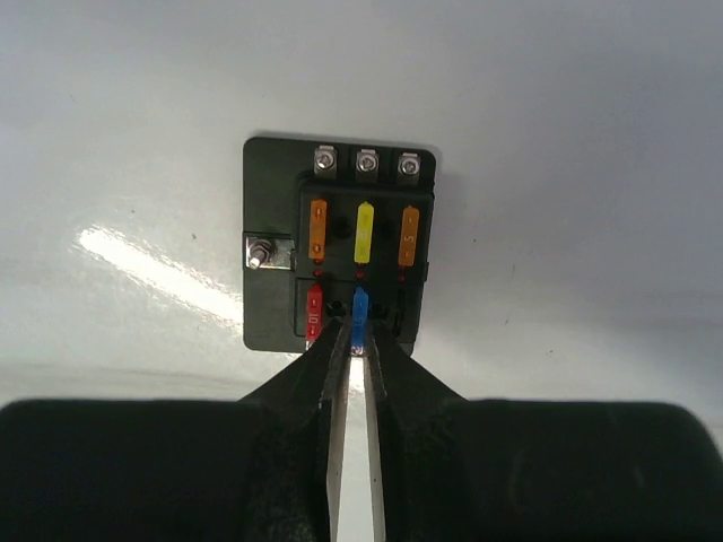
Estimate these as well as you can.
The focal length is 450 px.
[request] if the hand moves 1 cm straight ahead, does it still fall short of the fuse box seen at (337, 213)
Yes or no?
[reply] Yes.
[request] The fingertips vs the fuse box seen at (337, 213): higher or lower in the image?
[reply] Lower.
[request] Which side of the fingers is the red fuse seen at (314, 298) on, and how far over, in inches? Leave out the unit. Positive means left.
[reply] 0.5
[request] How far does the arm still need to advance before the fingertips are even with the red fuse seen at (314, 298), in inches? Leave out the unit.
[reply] 0.4
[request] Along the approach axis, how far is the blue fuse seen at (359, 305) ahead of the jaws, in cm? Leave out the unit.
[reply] 0.9
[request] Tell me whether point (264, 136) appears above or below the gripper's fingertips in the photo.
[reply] Above.
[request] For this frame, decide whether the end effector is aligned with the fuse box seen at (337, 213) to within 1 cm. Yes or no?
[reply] No.
